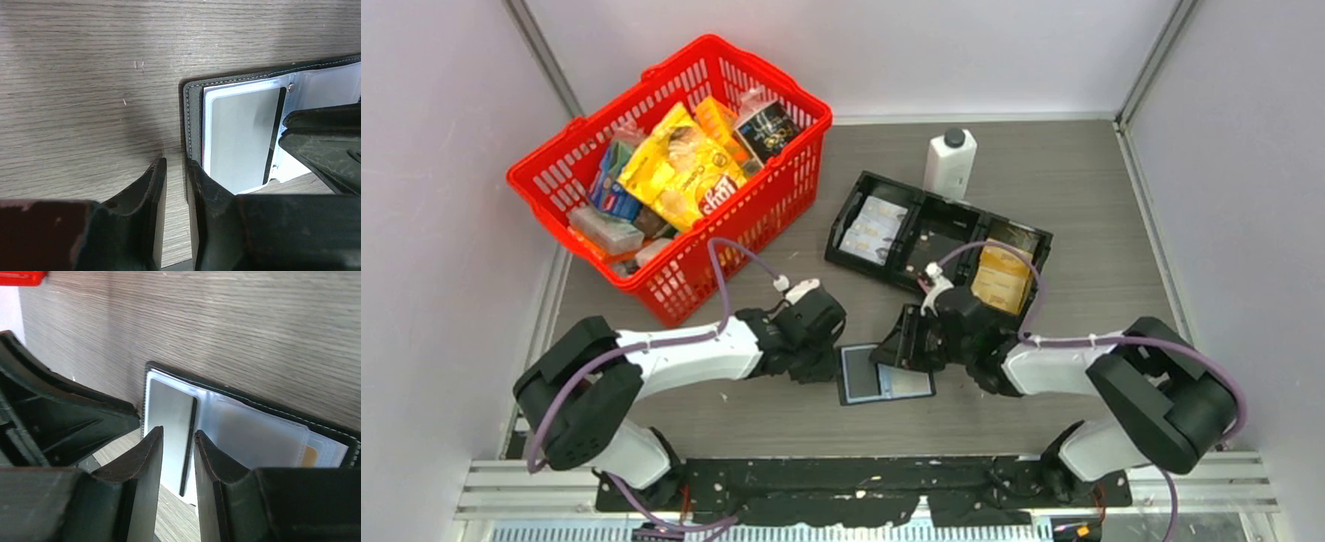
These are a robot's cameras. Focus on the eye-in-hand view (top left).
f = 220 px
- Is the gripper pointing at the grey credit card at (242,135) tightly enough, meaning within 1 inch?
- no
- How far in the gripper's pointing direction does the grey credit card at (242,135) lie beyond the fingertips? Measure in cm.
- approx. 2.0 centimeters
